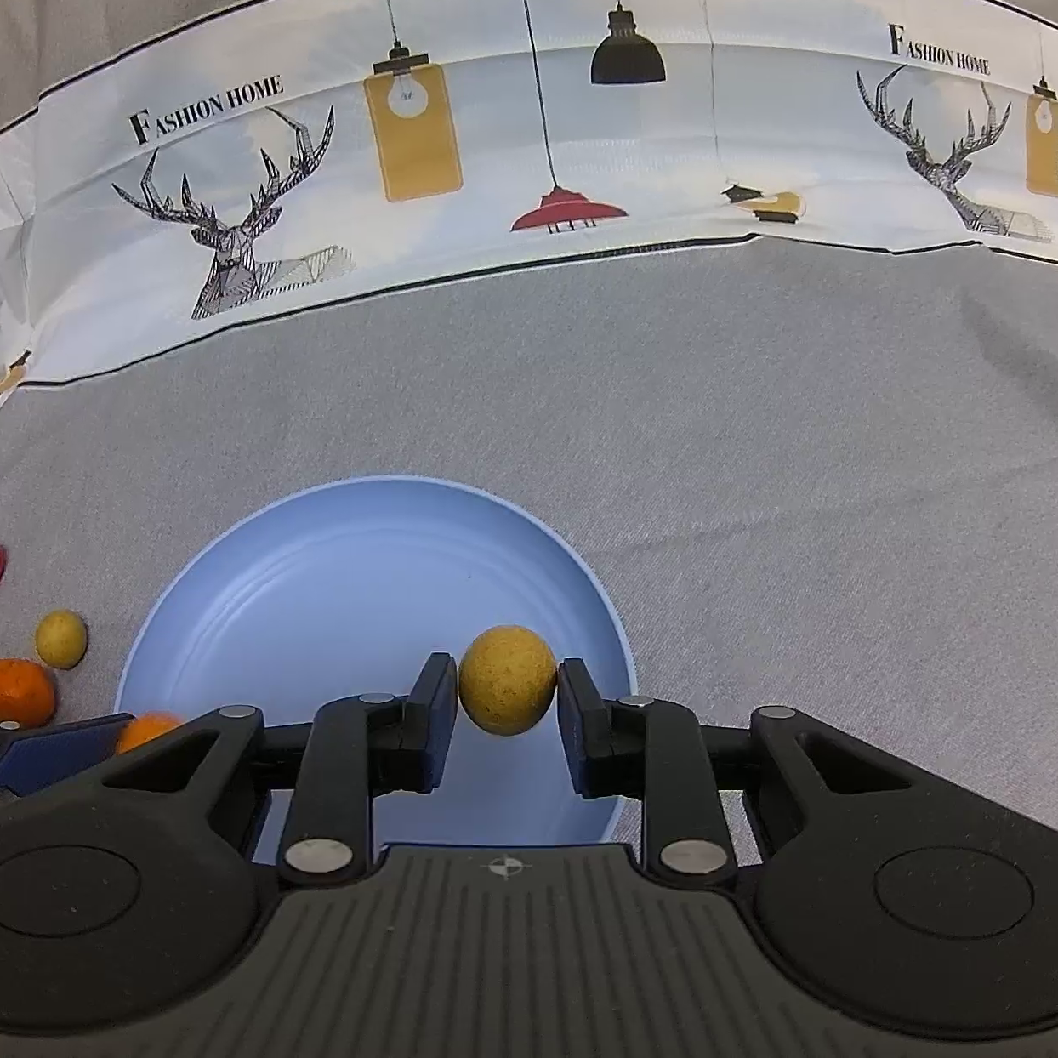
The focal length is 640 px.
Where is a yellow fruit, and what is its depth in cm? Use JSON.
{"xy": [507, 679], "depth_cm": 13.6}
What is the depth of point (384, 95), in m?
0.398
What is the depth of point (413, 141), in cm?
42.4
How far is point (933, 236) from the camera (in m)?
0.374
